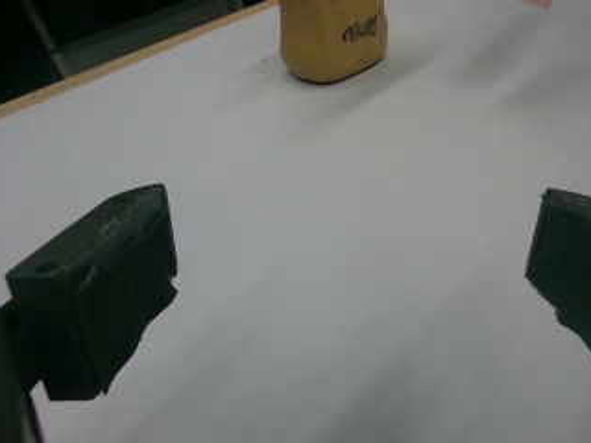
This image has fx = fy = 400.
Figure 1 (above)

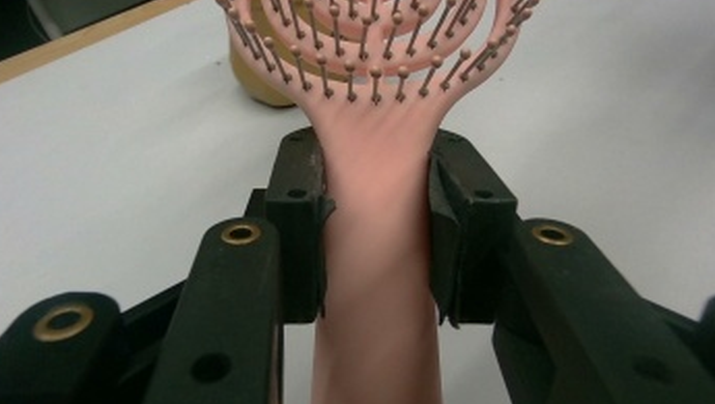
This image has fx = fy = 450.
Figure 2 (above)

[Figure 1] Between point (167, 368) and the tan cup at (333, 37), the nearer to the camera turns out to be point (167, 368).
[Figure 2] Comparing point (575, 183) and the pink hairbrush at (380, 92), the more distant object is point (575, 183).
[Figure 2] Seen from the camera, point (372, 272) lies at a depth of 9.5 centimeters.
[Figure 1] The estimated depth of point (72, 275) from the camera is 6.5 centimeters.
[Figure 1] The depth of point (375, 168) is 21.9 centimeters.
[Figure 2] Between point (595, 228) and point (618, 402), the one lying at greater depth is point (595, 228).
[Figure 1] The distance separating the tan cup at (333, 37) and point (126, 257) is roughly 24.8 centimeters.
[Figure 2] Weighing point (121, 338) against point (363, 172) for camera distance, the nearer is point (121, 338).
